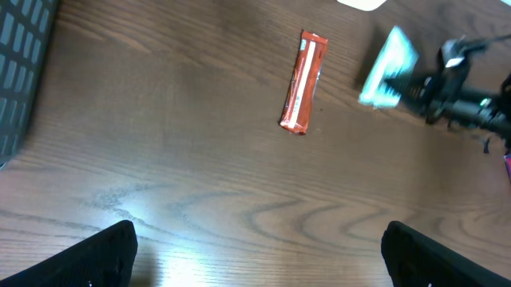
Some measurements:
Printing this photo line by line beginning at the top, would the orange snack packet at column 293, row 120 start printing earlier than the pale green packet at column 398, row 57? No
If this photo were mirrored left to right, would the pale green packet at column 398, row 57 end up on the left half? Yes
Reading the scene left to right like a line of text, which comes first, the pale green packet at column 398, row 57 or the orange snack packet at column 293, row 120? The orange snack packet
